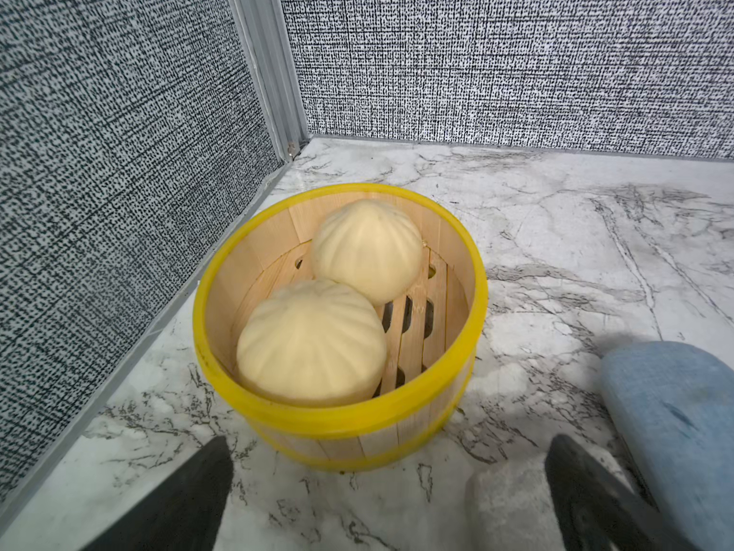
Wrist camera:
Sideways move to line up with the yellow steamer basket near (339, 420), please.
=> left: 0.016 m
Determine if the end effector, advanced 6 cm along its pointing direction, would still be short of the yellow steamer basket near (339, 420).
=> no
